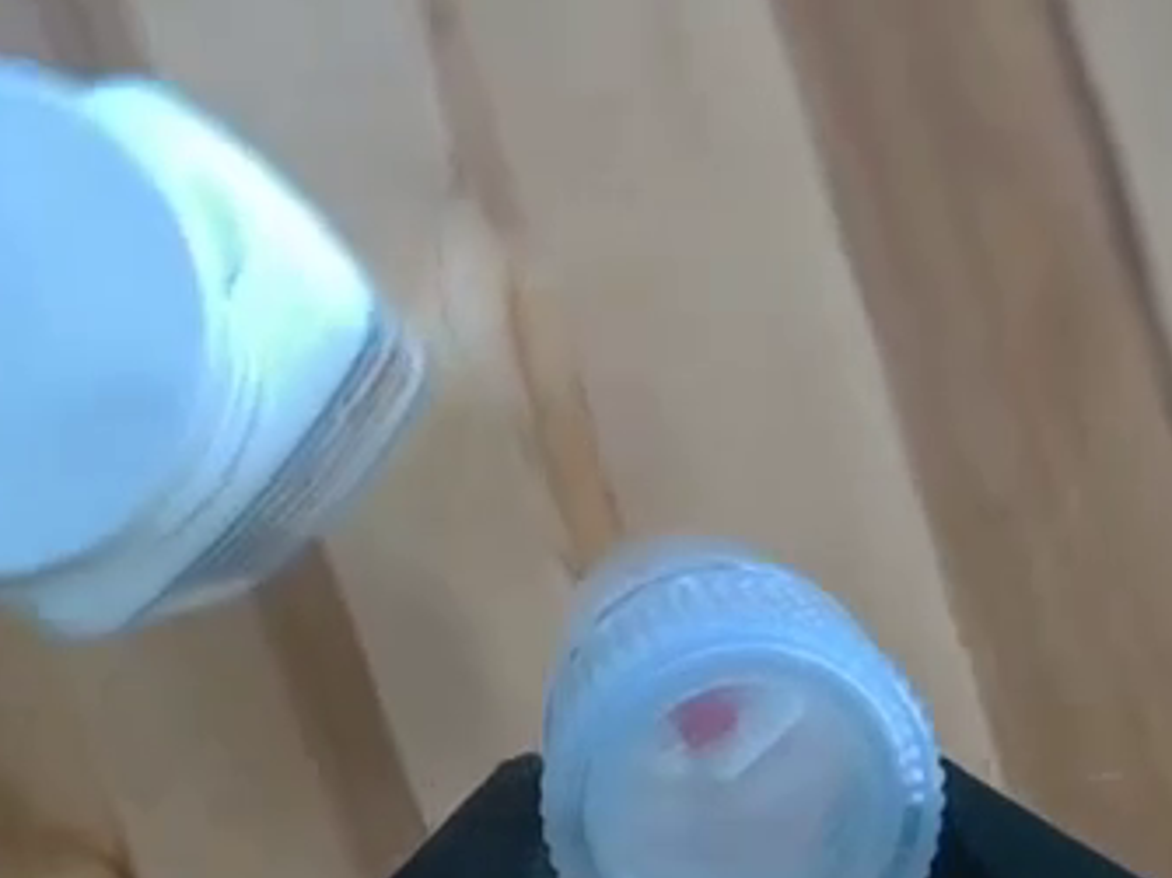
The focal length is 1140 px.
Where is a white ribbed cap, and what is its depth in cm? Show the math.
Location: (743, 757)
Edges: (547, 766), (935, 766)
Apparent size = 935 − 547 = 388 px
True size ≈ 2.9 cm
Depth = focal length × true size / apparent size = 1140 × 2.9 / 388 = 8.5 cm
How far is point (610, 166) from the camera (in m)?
0.168
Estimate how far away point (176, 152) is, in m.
0.090
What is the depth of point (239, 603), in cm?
17.2
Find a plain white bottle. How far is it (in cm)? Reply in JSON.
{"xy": [57, 358], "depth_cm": 8.5}
